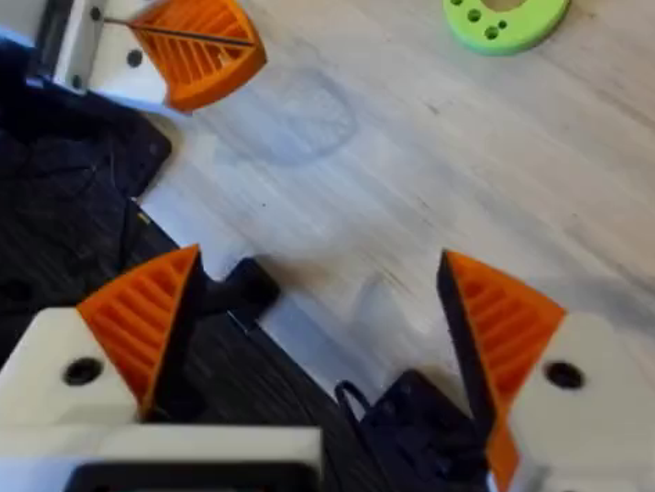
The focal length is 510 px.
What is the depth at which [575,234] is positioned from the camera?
0.379 meters

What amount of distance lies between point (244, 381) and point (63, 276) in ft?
2.378

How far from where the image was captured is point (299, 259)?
0.445 m

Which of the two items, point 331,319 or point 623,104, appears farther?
point 331,319

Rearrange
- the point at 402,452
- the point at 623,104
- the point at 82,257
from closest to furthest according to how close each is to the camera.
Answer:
1. the point at 623,104
2. the point at 402,452
3. the point at 82,257

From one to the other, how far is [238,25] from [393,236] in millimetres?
212

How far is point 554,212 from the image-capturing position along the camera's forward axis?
383 mm

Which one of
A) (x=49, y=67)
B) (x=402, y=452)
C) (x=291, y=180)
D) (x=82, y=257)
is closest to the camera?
(x=49, y=67)

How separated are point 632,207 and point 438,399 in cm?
19.8

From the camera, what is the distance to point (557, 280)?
38.3cm

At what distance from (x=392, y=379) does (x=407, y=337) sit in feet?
0.123

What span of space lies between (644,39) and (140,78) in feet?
1.128

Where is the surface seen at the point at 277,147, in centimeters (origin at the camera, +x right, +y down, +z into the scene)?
(-4.5, -8.8, 45.1)

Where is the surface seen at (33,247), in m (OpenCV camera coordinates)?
(-0.974, 0.005, 1.646)

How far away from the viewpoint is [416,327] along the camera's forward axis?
0.415 metres

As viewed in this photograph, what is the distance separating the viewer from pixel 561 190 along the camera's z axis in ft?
1.251

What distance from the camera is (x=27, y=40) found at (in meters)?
0.273

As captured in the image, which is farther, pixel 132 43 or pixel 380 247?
pixel 380 247

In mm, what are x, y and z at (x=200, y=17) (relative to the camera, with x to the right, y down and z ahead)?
(-71, -127, 277)

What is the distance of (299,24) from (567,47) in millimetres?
217

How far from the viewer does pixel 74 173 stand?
1.595 m

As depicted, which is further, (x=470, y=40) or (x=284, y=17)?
(x=284, y=17)

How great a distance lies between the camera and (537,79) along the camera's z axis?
38.6cm
